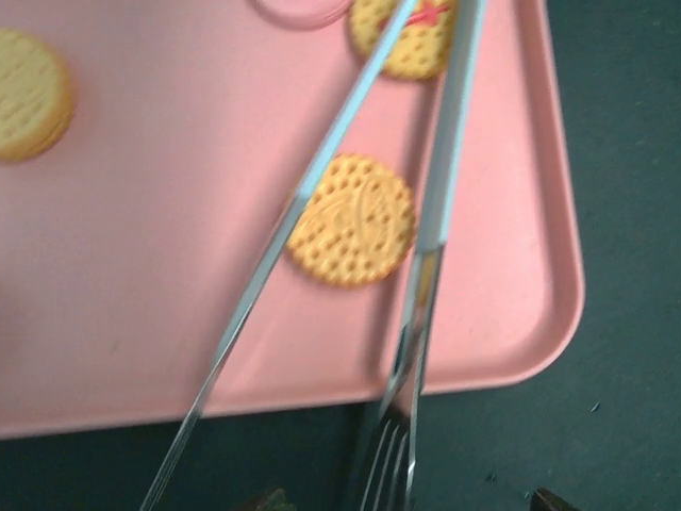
Sorting the yellow cookie @ x=353, y=233 and the golden dotted round @ x=12, y=77 by pixel row counted from the top, largest first, which ends up first in the list: the golden dotted round @ x=12, y=77 or the yellow cookie @ x=353, y=233? the yellow cookie
If you covered the half of the photo that doesn't show the part of the pink tray @ x=112, y=231, which half would stay visible, right or left? left
Rotate the picture so its right edge becomes the top. Is the yellow cookie @ x=353, y=233 now above or below the golden dotted round @ x=12, y=77? above
Where would you grab the pink tray @ x=112, y=231, its right or left side, to pull it out toward the nearest side edge of the image? left
